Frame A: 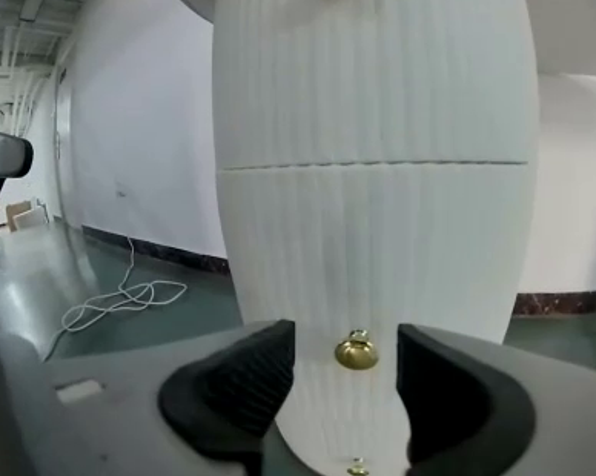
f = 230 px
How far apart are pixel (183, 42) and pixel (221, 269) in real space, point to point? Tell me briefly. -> Around 104.4 centimetres, point to point.
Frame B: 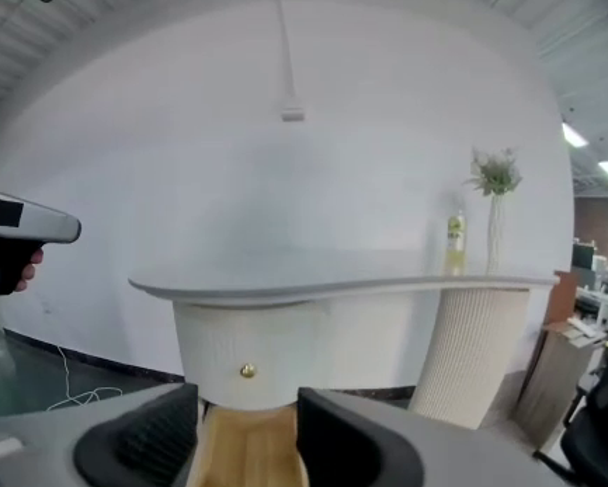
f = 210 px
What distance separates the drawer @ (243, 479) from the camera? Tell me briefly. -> The depth is 28.1 centimetres.
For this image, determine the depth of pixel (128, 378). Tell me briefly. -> 80.4 centimetres, roughly.
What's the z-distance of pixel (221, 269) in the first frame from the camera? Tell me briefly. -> 105.9 centimetres.
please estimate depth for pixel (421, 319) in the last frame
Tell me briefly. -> 94.3 centimetres or so.
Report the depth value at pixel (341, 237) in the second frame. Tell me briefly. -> Its depth is about 89.3 centimetres.
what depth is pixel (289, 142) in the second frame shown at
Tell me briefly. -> 86.1 centimetres from the camera.
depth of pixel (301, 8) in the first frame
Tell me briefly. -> I'd estimate 9.8 centimetres.
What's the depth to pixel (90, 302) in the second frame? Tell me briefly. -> Approximately 80.0 centimetres.
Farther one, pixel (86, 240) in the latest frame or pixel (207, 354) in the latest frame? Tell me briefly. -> Pixel (86, 240) in the latest frame is the farther one.
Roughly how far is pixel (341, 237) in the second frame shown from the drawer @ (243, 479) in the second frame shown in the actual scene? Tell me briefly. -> Looks like 85.4 centimetres.
